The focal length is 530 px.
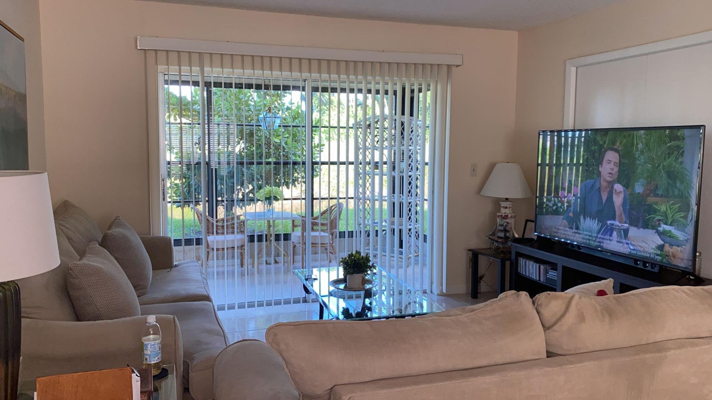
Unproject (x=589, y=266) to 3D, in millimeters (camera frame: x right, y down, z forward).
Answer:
(1590, 453, 3637)

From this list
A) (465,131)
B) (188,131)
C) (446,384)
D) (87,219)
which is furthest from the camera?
(465,131)

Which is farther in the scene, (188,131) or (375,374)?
(188,131)

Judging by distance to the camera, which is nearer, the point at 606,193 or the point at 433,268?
the point at 606,193

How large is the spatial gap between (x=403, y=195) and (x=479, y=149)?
33.5 inches

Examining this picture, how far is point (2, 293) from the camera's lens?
4.70ft

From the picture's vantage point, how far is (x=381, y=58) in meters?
4.55

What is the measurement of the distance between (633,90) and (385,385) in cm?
337

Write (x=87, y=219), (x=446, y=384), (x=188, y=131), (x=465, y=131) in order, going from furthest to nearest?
(x=465, y=131) → (x=188, y=131) → (x=87, y=219) → (x=446, y=384)

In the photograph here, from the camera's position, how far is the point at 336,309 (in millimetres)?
3064

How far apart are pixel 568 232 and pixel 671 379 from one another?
8.74ft

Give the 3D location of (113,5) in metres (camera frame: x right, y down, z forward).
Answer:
(-1.78, -1.43, 3.91)

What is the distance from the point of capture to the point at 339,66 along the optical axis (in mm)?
4480

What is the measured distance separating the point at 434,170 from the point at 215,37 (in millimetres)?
2182

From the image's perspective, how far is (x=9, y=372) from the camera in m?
1.46

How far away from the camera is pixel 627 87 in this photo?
12.6 feet

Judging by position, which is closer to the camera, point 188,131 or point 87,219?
point 87,219

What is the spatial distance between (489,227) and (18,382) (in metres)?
4.21

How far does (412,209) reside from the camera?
4836mm

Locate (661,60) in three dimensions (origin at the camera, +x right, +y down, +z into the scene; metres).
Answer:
(2.05, -0.94, 3.57)

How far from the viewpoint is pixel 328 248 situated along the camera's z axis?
4699 mm

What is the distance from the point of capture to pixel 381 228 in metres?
4.75

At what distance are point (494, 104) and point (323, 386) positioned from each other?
13.6 ft
